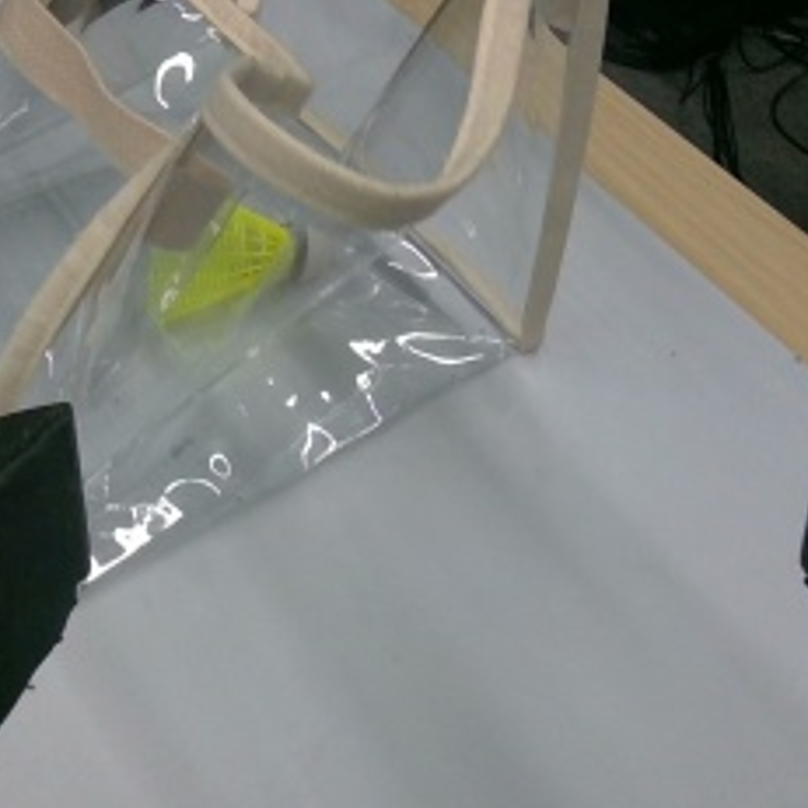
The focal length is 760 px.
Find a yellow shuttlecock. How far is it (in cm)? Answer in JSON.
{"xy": [208, 278], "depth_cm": 34.1}
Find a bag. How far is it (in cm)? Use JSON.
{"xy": [197, 222], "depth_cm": 21.9}
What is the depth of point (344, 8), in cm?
48.0
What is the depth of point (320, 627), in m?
0.273
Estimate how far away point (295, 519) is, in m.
0.295
